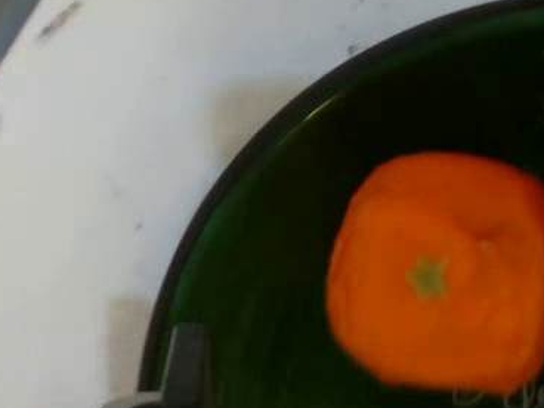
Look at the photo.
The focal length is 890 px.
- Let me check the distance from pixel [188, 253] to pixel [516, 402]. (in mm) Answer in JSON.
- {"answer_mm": 91}
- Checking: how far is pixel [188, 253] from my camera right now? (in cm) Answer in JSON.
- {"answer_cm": 23.6}
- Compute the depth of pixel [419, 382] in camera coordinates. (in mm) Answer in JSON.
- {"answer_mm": 220}
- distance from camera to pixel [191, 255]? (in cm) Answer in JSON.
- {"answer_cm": 23.5}
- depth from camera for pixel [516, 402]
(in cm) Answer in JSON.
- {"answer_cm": 22.7}
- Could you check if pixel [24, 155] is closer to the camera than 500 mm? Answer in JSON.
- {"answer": true}
